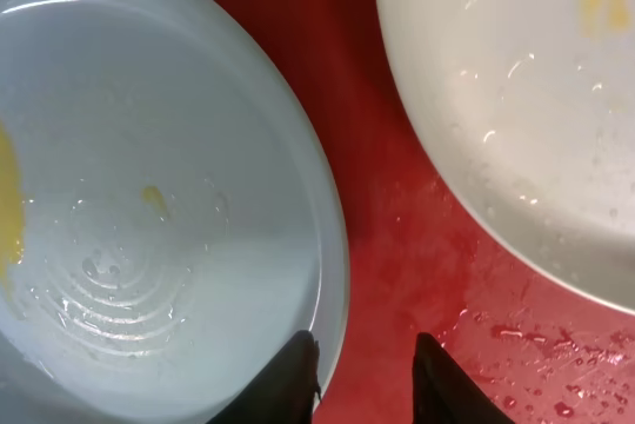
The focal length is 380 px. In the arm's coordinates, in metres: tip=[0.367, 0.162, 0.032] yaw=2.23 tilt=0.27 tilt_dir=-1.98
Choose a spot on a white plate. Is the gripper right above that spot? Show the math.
White plate: pixel (141, 98)
Where the gripper would land: (376, 290)
Error right in the image ≈ -0.075 m
Error up in the image ≈ 0.065 m
Image right, in the arm's axes = (cos(yaw), sin(yaw)) = (cos(2.23), sin(2.23)) = (-0.612, 0.790)
Image up, in the arm's axes = (-sin(yaw), cos(yaw)) = (-0.790, -0.612)
Move = error right * image right + error up * image up = -0.075 * (-0.612, 0.790) + 0.065 * (-0.790, -0.612) = (-0.005, -0.099) m
New position = tip + move = (0.367, 0.162) + (-0.005, -0.099) = (0.362, 0.063) m
Distance to move = sqrt((-0.005)^2 + (-0.099)^2) = 0.099 m
Lined up (within 0.02 m)? 0.099 >= 0.02, so no
